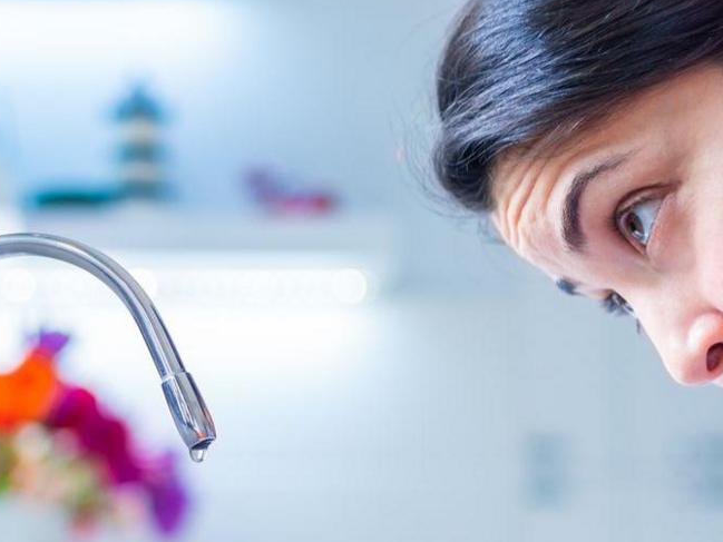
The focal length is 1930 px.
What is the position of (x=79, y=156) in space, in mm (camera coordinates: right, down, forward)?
(-454, -186, 3103)

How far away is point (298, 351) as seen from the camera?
10.2 ft

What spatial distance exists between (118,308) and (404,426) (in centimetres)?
50

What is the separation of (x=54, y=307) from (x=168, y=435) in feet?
0.90

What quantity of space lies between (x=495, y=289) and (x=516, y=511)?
1.17ft

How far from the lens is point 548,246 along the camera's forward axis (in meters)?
1.00

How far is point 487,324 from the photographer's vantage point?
10.3ft

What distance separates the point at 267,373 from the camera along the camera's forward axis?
10.2ft

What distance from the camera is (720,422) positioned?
2838mm

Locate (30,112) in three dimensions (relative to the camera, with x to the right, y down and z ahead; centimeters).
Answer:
(-54, -26, 311)

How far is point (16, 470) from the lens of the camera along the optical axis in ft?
8.23

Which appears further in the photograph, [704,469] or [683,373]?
[704,469]

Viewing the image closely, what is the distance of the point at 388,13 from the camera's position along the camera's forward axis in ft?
10.4

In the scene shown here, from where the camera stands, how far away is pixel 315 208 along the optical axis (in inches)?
114

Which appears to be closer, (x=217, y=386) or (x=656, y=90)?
(x=656, y=90)

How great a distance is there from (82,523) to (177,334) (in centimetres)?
57

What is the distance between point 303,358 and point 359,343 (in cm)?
9

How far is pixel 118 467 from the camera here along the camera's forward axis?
8.39 feet

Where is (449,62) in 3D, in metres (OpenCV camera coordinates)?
(0.05, -0.11, 1.05)

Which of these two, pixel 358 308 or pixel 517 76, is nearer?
pixel 517 76

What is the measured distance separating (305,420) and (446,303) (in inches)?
11.6
